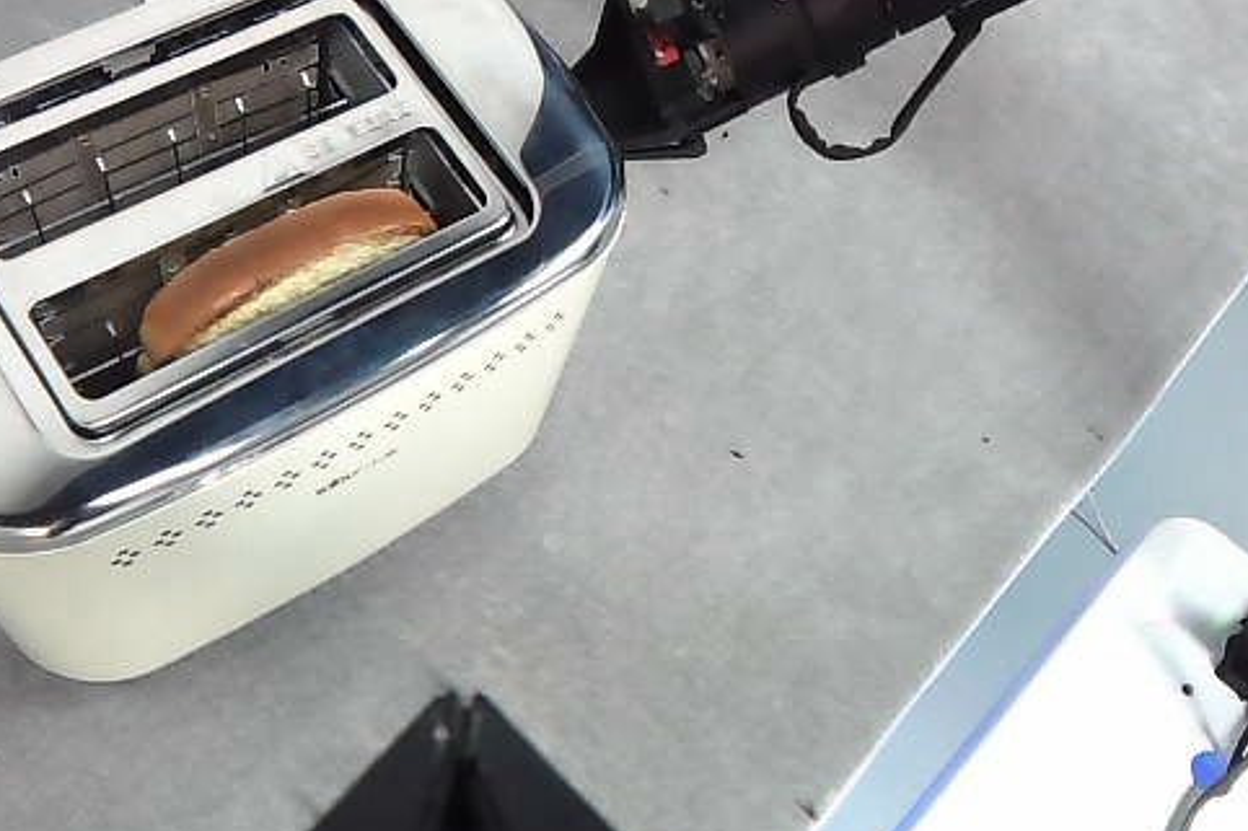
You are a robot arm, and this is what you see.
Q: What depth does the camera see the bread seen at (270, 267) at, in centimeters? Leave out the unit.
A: 33.8
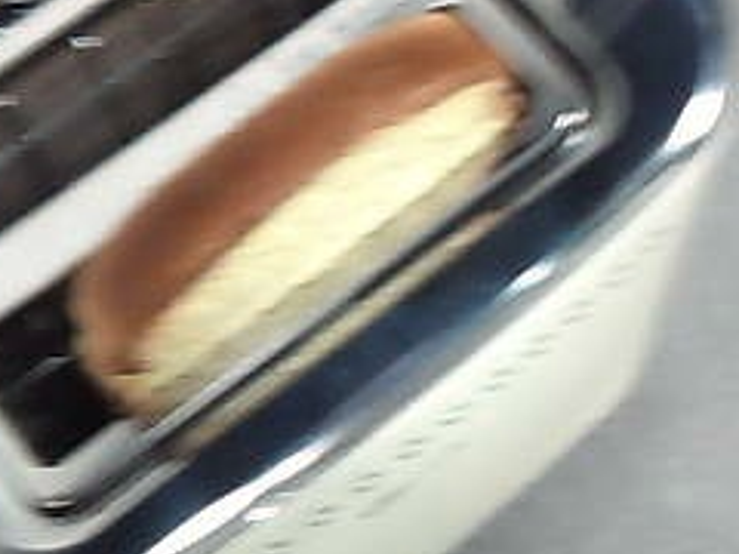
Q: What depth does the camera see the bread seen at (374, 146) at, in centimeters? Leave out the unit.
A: 29.8
